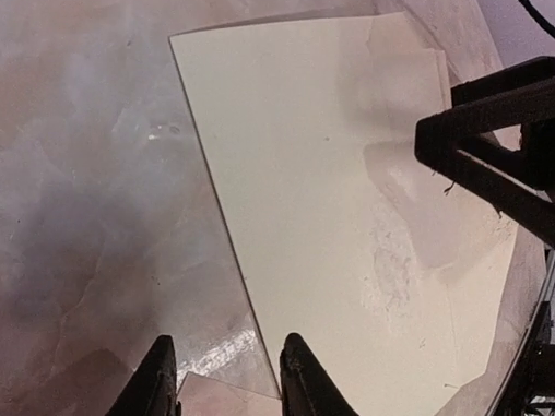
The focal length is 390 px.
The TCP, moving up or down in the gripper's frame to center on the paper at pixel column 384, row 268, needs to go 3.8cm down.
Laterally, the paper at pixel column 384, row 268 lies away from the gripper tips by 7.8cm right.
